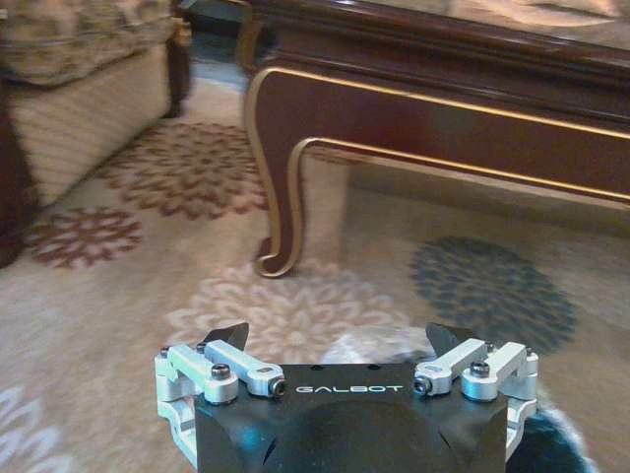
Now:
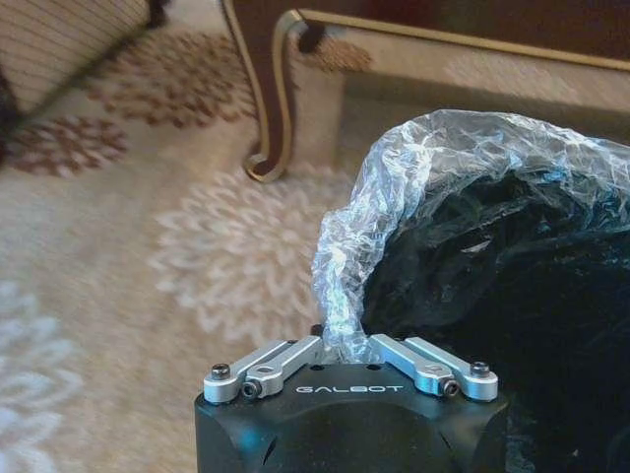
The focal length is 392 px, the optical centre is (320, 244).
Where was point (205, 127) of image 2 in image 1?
[216, 218]
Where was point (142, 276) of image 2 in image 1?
[148, 381]
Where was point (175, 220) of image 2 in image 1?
[184, 318]
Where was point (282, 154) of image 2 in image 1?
[291, 253]
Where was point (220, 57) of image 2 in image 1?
[234, 148]
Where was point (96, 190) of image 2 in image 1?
[108, 284]
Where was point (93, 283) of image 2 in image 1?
[98, 388]
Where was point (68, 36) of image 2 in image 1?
[95, 134]
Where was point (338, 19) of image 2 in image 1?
[351, 144]
